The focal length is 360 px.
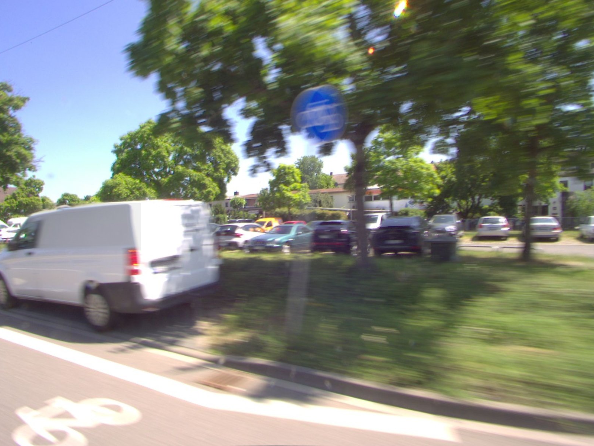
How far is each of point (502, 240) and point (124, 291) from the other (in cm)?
2446

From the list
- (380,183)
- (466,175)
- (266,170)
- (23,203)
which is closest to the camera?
(266,170)

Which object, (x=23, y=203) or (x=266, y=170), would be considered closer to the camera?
(x=266, y=170)

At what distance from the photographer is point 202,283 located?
5979 mm

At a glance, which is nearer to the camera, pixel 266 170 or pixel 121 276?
pixel 121 276

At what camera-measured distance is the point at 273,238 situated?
49.6 ft

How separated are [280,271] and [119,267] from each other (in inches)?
110

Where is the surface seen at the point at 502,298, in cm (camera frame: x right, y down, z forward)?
(262, 93, 481)

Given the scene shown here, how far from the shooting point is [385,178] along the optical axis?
29191 millimetres

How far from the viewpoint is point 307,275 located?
652cm

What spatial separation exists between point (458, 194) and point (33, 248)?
37.6 meters

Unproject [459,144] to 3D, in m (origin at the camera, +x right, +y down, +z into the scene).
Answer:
(5.42, -2.53, 12.64)

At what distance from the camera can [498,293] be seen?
5.20m

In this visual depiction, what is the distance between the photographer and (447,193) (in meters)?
42.5

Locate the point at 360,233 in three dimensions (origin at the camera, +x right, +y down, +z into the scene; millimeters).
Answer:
(1154, 187, 6725)

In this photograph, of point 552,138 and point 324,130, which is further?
point 552,138

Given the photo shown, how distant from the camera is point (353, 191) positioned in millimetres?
6799

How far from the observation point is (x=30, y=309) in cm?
665

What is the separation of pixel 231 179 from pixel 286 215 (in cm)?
833

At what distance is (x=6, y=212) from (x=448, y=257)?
235 feet

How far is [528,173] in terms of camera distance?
11393 millimetres

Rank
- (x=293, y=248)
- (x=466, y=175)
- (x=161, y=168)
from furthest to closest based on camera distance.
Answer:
(x=161, y=168), (x=466, y=175), (x=293, y=248)

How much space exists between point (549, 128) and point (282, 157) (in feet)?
23.6
